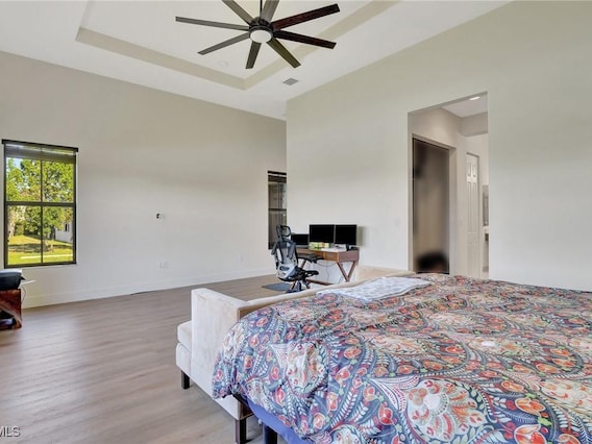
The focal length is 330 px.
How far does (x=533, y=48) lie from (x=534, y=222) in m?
1.77

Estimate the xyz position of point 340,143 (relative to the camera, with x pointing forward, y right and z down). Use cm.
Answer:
(544, 72, -128)

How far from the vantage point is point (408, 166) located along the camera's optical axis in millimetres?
4565

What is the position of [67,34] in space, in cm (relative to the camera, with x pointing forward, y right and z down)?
(398, -283, -232)

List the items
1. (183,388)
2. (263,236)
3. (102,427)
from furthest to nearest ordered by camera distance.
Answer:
(263,236) → (183,388) → (102,427)

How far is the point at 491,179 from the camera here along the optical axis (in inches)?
149

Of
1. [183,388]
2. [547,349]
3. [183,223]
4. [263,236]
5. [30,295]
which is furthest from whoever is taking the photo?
[263,236]

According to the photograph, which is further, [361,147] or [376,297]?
[361,147]

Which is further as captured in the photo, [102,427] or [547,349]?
[102,427]

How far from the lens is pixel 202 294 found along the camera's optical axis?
80.3 inches

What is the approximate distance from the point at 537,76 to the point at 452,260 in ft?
10.4

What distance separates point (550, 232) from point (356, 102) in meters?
3.08

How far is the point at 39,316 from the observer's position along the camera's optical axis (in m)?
4.09

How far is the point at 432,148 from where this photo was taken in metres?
5.64

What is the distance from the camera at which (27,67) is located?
4.52 metres

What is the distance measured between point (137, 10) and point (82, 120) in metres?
2.07

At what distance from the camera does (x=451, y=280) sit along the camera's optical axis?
2.50m

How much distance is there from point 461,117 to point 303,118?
113 inches

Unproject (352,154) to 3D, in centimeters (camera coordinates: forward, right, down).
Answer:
(526, 89, -106)

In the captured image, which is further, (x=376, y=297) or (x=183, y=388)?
(x=183, y=388)

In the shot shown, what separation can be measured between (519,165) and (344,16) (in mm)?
2595

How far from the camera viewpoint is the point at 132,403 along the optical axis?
2.16 metres

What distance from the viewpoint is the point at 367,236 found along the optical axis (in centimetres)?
503
